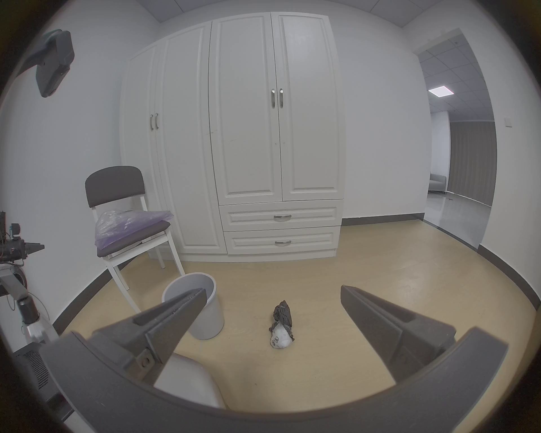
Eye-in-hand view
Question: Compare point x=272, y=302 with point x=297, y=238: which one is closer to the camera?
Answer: point x=272, y=302

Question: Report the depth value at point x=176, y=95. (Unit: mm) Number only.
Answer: 644

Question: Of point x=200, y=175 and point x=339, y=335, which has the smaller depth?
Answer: point x=339, y=335

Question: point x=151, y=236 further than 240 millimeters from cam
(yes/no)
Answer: Yes.

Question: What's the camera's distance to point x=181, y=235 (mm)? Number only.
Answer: 968

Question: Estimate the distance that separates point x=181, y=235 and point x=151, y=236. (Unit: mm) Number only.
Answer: 409

